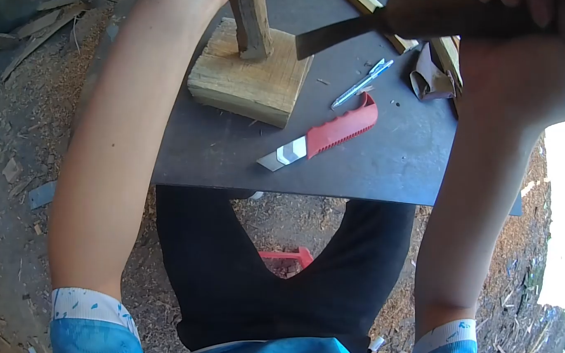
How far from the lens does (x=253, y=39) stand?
0.684ft

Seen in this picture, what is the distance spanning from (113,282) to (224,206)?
0.279 metres

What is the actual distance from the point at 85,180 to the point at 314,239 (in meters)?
0.940

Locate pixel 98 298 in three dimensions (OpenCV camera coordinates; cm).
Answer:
(-14.3, 9.5, 14.4)

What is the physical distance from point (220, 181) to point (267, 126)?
78mm

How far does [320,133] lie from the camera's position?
26.4cm

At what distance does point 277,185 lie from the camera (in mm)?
264

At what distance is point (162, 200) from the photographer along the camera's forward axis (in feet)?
1.421

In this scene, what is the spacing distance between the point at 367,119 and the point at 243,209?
72.6 centimetres

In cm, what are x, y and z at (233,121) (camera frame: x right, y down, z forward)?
(-5.2, -6.0, 26.9)

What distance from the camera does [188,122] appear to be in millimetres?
258

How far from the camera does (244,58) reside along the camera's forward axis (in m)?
0.239

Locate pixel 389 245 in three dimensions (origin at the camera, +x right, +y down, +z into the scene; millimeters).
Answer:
(186, 113, 397)

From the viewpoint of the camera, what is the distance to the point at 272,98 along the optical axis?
23.5 cm

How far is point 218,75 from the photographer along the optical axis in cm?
23.1

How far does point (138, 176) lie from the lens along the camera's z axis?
15.2 cm
